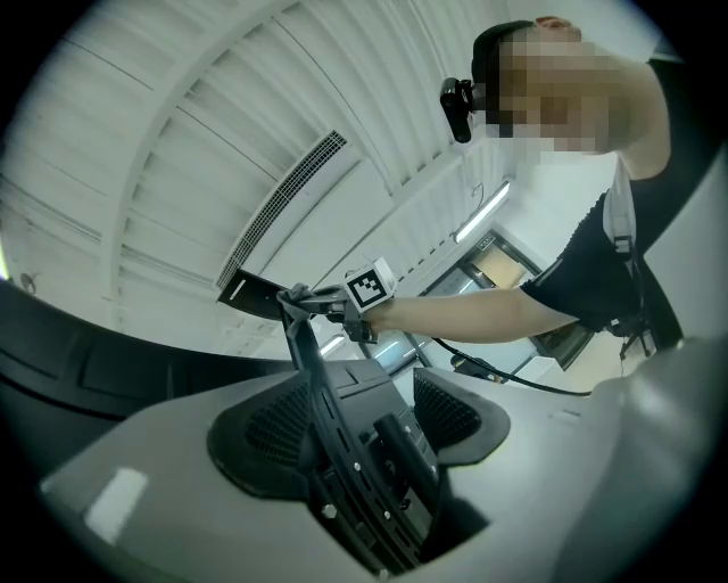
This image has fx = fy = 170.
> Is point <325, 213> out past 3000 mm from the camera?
No
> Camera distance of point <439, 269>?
295.7 cm
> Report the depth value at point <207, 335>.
152.0 cm
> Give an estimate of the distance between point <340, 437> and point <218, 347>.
219.8 cm
